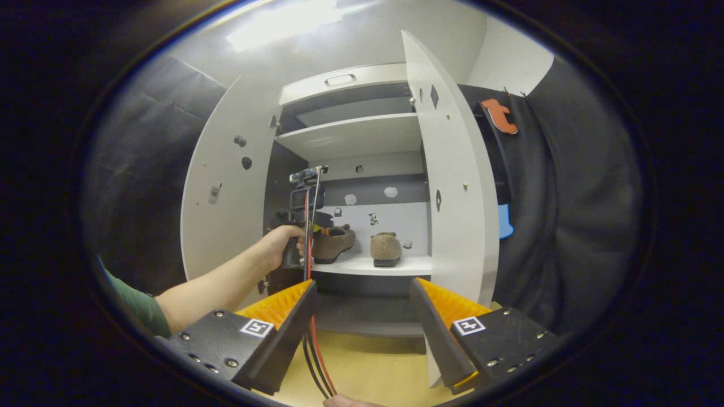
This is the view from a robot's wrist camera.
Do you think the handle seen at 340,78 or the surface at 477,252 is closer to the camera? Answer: The surface at 477,252 sits closer.
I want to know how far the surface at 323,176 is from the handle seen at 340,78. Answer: Approximately 0.463 m.
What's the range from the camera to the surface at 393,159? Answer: It's roughly 0.691 m from the lens.
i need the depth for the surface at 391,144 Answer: It's roughly 0.627 m from the lens.
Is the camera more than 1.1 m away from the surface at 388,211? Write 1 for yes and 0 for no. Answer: 0
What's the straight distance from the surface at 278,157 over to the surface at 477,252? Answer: I get 0.631 m.
